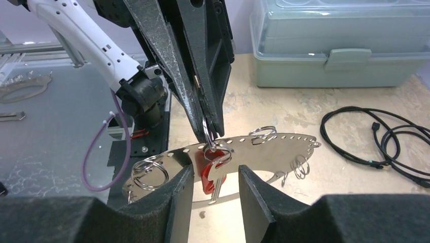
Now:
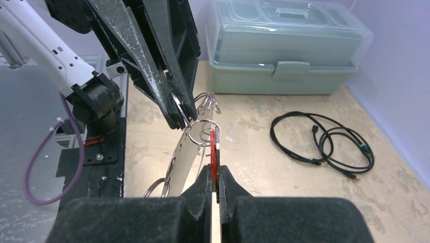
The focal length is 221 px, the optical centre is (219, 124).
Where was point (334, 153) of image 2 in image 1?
[401, 156]
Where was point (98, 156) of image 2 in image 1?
[143, 148]
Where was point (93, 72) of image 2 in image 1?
[138, 67]
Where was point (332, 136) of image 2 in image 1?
[398, 135]
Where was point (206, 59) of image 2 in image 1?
[250, 52]
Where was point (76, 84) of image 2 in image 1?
[123, 79]
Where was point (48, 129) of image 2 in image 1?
[102, 122]
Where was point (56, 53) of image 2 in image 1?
[105, 50]
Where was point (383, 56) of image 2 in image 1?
out of view
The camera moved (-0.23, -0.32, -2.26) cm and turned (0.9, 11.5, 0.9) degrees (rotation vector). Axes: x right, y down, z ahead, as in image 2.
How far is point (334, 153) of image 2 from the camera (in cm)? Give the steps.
In image 1: (401, 156)
Lens distortion: small
Without the rotation = (401, 156) rotated by (-0.9, -11.5, -0.9) degrees = (337, 153)
Disparity in x = 337 − 334 = 3 px, too small to triangulate
Depth by eye ≈ 56.9 cm
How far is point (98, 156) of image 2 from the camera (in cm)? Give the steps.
In image 1: (143, 148)
Lens distortion: small
Without the rotation = (143, 148) rotated by (-0.9, -11.5, -0.9) degrees = (89, 156)
Disparity in x = 89 − 98 = -9 px, too small to triangulate
Depth by eye ≈ 47.5 cm
